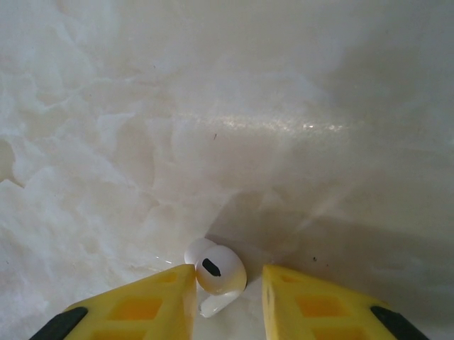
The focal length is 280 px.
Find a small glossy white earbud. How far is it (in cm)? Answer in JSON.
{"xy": [216, 271], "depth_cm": 9.2}
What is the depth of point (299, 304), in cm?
7.0
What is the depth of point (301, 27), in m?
0.072
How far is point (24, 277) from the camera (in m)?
0.175
